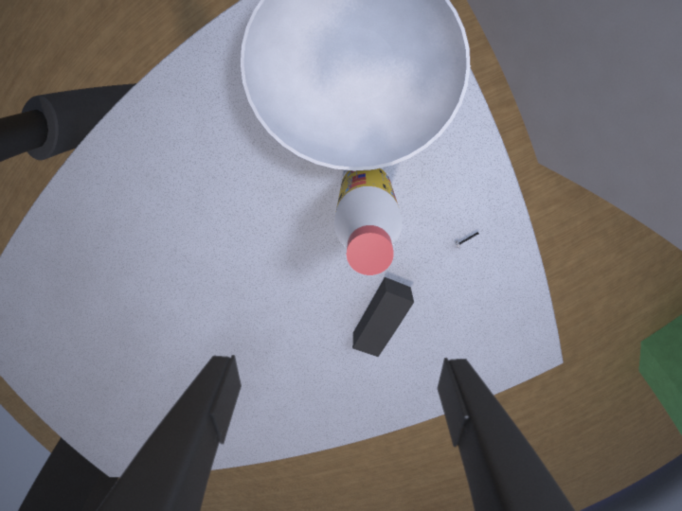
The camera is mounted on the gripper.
the depth at the bowl at column 355, row 77? (in cm) Answer in JSON. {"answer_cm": 31.7}
how far away is the bolt at column 469, row 237 from the camera in this shot
(in cm) Answer in JSON. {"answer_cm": 38.6}
the camera and the block at column 383, row 317 more than 29 cm apart? Answer in JSON. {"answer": true}
Say which is more distant from the camera: pixel column 119, row 6 or the bottle at column 367, row 220. Answer in JSON. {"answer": "pixel column 119, row 6"}
How far is pixel column 666, row 367 from me, looking through this camera? (in cm) Answer in JSON. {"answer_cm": 124.7}
